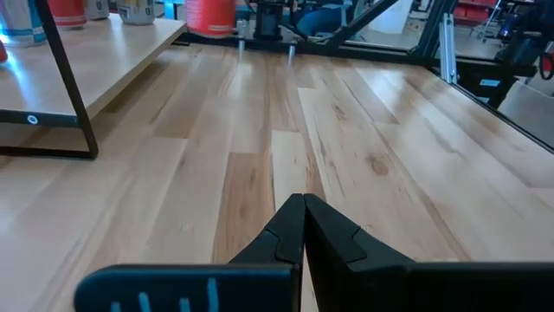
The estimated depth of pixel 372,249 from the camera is 0.06 m.
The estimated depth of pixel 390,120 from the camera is 0.39 m.
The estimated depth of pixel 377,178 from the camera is 0.27 m.
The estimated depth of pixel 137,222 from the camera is 0.20 m.
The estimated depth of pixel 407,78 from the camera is 0.56 m.
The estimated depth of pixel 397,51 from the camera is 0.65 m.
